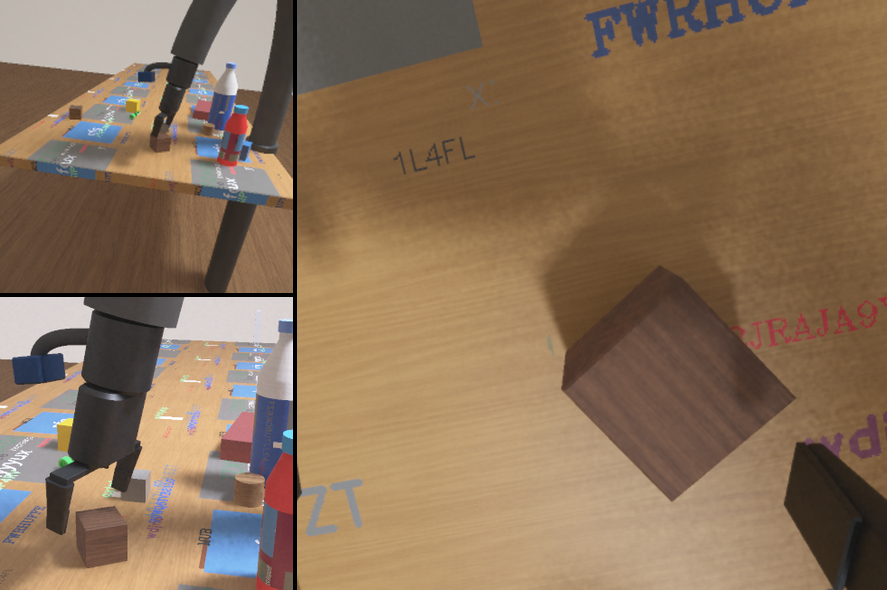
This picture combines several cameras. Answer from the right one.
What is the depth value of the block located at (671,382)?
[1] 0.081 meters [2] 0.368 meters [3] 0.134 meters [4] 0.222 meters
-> [3] 0.134 meters
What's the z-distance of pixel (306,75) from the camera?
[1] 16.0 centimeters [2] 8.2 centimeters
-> [1] 16.0 centimeters
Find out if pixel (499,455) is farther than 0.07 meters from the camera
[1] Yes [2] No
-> [1] Yes
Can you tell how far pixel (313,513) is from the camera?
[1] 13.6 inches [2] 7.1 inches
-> [2] 7.1 inches
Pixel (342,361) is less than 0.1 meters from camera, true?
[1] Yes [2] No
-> [2] No
